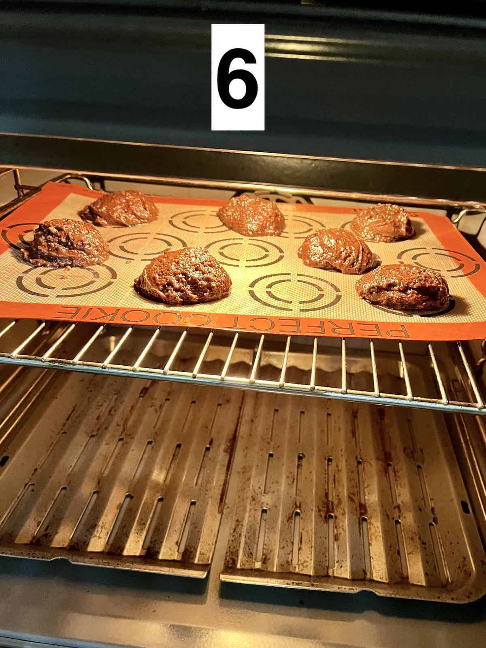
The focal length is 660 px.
The length of the dark brown cookie near (184,277) is what? Measure in metres.
0.078 m
Camera distance of the dark brown cookie near (184,277)? Measure in metres.
0.543 m
